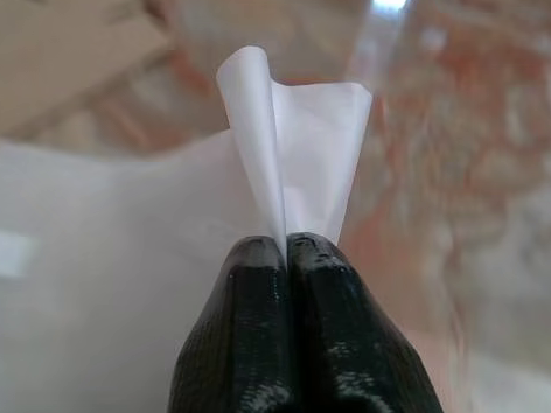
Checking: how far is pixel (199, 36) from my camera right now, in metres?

0.260 metres

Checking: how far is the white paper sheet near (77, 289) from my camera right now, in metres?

0.122 metres

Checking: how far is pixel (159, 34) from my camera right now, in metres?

0.241 metres

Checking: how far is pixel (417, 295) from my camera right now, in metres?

0.154 metres

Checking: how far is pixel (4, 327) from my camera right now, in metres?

0.111 metres

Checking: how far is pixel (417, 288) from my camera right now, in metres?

0.156 metres

